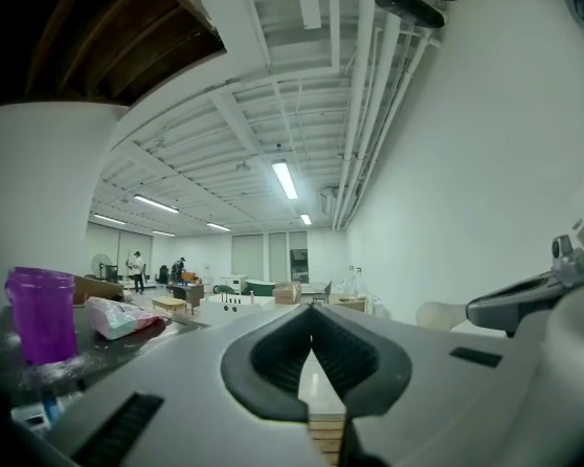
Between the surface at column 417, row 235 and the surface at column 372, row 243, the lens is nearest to the surface at column 417, row 235.
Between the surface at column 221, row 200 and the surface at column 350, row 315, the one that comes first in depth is the surface at column 350, row 315.
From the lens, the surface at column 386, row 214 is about 6 ft away.
